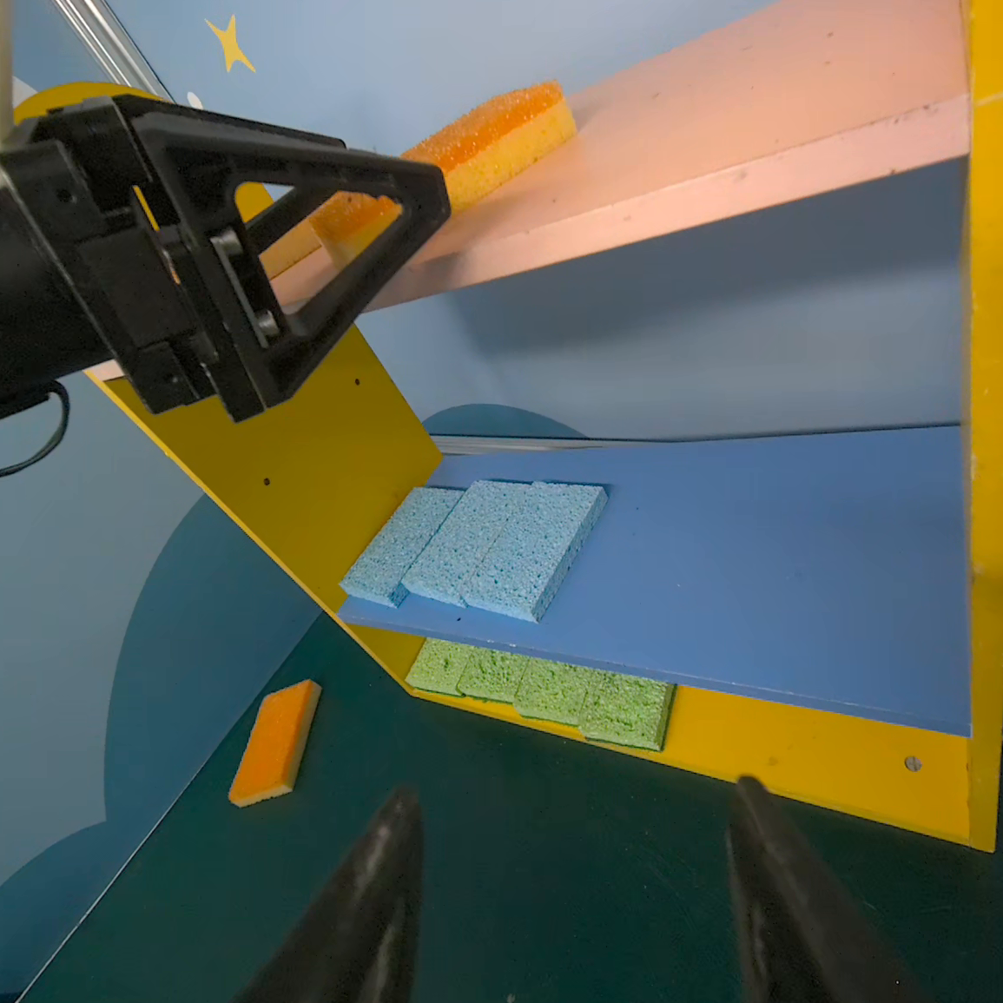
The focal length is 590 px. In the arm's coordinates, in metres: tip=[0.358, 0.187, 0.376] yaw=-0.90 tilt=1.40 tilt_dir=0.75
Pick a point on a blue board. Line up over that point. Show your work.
Blue board: at (765, 557)
Spot straight below the gripper: below the image
Error right in the image: about 0.056 m
Error up in the image: about 0.233 m
Image right, in the arm's axes = (cos(yaw), sin(yaw)) = (cos(-0.90), sin(-0.90)) = (0.622, -0.783)
Image up, in the arm's axes = (-sin(yaw), cos(yaw)) = (0.783, 0.622)
Move = error right * image right + error up * image up = 0.056 * (0.622, -0.783) + 0.233 * (0.783, 0.622) = (0.217, 0.101) m
Target = tip + move = (0.358, 0.187) + (0.217, 0.101) = (0.575, 0.288) m
Length of the move = sqrt(0.217^2 + 0.101^2) = 0.239 m
Lined up already (within 0.02 m)? 0.239 >= 0.02, so no
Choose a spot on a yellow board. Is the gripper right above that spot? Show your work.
Yellow board: at (808, 757)
Spot straight below the gripper: below the image
Error right in the image: about 0.044 m
Error up in the image: about 0.173 m
Image right, in the arm's axes = (cos(yaw), sin(yaw)) = (cos(-0.90), sin(-0.90)) = (0.622, -0.783)
Image up, in the arm's axes = (-sin(yaw), cos(yaw)) = (0.783, 0.622)
Move = error right * image right + error up * image up = 0.044 * (0.622, -0.783) + 0.173 * (0.783, 0.622) = (0.163, 0.073) m
Target = tip + move = (0.358, 0.187) + (0.163, 0.073) = (0.521, 0.260) m
Length of the move = sqrt(0.163^2 + 0.073^2) = 0.179 m
Lined up (within 0.02 m)? 0.179 >= 0.02, so no
